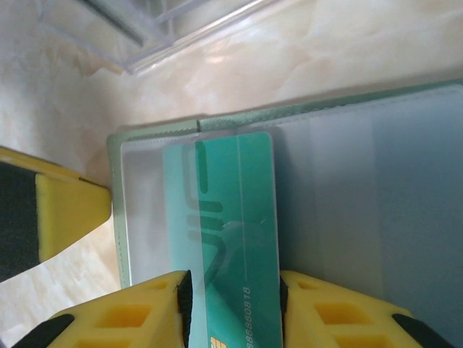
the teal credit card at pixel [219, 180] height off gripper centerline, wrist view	0.031 metres up
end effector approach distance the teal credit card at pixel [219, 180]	0.014 metres
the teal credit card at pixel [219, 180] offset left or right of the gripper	0.004 metres left
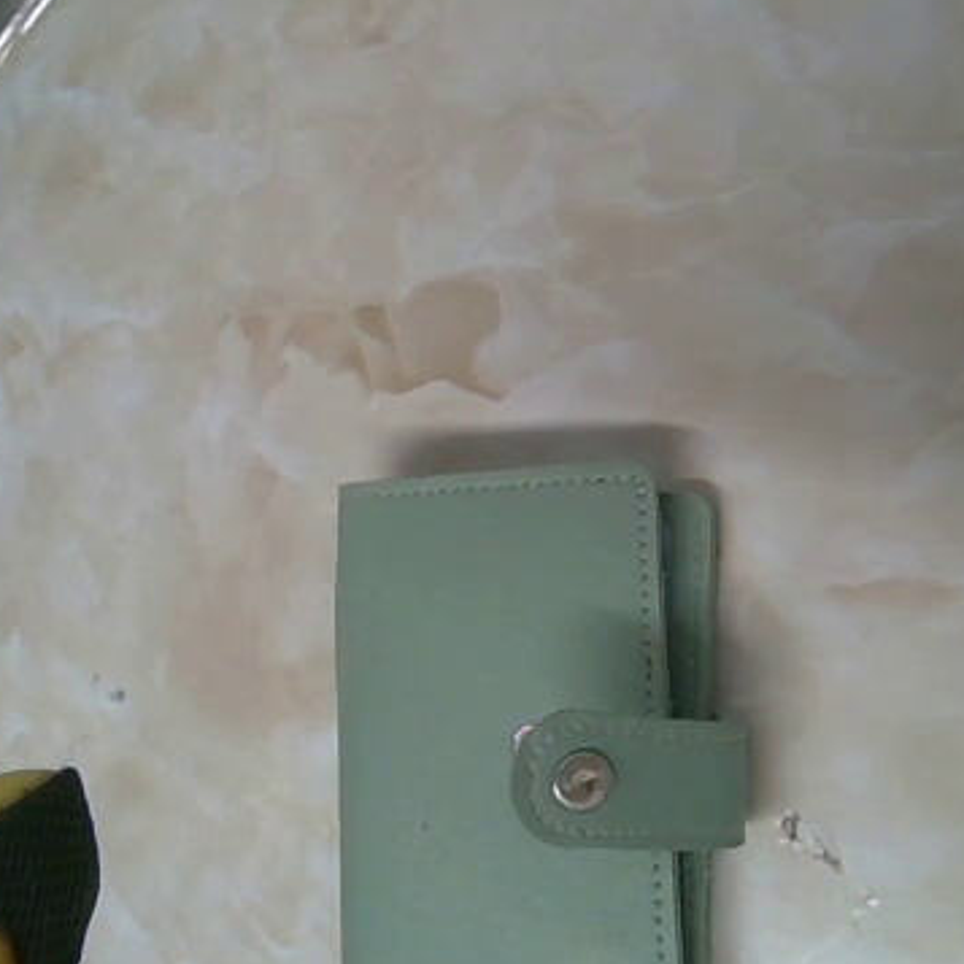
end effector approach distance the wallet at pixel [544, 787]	0.058 metres
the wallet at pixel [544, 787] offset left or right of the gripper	0.004 metres left
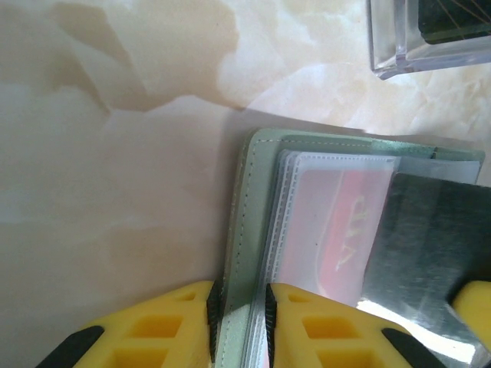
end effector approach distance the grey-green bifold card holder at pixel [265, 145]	0.014 metres
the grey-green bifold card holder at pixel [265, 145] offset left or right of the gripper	0.006 metres right
